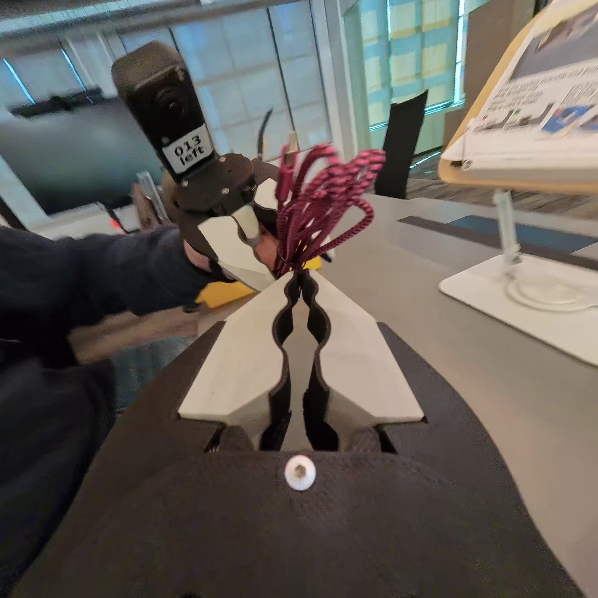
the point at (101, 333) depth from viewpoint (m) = 2.12
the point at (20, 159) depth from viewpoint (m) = 2.74
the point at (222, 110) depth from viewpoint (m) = 4.31
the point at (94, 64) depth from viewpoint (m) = 3.39
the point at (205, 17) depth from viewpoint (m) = 3.76
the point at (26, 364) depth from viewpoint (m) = 0.28
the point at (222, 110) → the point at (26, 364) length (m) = 5.28
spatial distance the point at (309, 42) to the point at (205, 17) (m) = 1.64
